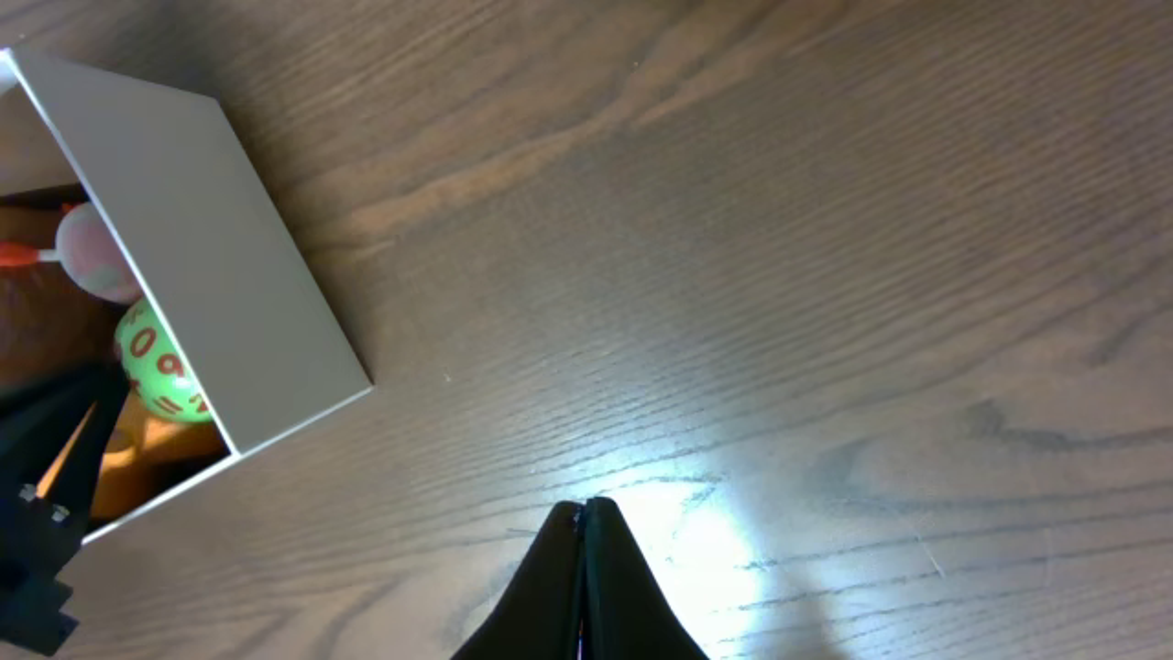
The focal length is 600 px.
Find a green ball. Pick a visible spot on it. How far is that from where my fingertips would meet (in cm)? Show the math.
Where the fingertips would meet: at (579, 545), depth: about 9.5 cm
Green ball: at (169, 393), depth: about 26.0 cm
Ahead = object depth - fingertip depth = 26.0 - 9.5 = 16.5 cm
Right of the fingertips: about -18.1 cm
Down from the fingertips: about -0.6 cm
Straight-line distance = sqrt(ahead^2 + right^2 + down^2) = sqrt(16.5^2 + (-18.1)^2 + (-0.6)^2) = 24.5 cm
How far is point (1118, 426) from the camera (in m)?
0.262
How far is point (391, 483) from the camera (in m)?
0.345
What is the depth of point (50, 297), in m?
0.300
